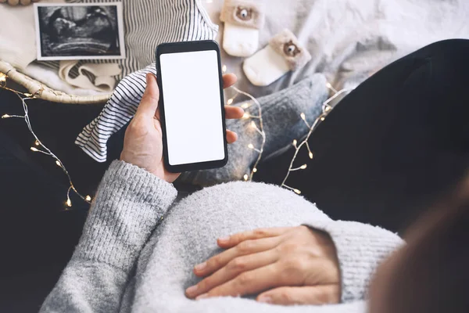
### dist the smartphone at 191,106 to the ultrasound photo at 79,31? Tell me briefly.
Estimated: 0.258 m.

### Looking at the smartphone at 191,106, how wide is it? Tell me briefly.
Probably around 0.072 m.

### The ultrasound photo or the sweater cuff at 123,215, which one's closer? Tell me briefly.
The sweater cuff is closer.

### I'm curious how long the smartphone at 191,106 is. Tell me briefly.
Approximately 0.145 m.

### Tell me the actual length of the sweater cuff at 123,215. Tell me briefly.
I'd put the sweater cuff at 123,215 at 0.104 m.

